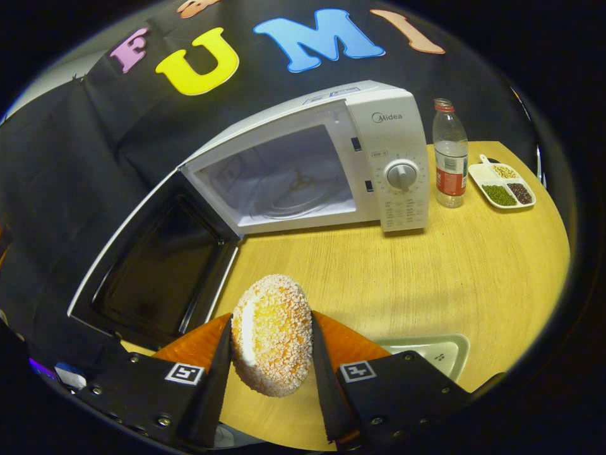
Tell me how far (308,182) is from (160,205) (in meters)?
0.306

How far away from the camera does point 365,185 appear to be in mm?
288

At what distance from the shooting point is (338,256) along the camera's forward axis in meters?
0.340

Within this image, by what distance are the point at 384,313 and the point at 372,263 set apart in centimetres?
9.3

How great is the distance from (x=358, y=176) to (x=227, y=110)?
595mm

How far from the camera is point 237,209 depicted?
42.8 cm

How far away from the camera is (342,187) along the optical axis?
15.24 inches

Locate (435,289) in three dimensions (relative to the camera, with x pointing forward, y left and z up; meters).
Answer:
(0.235, -0.196, -0.096)

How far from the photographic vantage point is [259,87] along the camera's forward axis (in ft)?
1.664

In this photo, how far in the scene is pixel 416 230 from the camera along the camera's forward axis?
31.9 centimetres

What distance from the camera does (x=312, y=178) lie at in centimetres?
44.0

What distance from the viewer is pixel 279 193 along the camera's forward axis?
17.43 inches

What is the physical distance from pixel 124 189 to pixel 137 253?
72.5cm

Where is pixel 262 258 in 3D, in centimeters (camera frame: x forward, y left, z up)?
(39.3, 7.9, -7.1)

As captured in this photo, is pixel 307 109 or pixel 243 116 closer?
pixel 307 109

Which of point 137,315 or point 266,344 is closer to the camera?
point 266,344

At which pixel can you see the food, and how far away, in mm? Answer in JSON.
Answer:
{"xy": [273, 335], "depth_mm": 101}

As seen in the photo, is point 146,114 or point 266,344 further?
point 146,114
